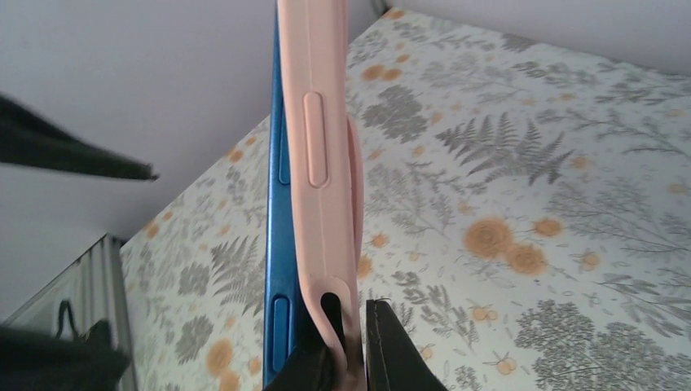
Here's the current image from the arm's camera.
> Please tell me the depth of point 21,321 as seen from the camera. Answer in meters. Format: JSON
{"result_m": 0.656}
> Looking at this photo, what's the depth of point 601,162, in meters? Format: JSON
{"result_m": 0.346}
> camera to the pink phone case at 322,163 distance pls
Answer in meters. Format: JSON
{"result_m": 0.065}
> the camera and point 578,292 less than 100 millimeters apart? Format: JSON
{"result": false}
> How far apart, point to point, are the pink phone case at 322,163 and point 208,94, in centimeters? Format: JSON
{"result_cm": 66.0}
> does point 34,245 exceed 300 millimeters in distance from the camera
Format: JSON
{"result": true}
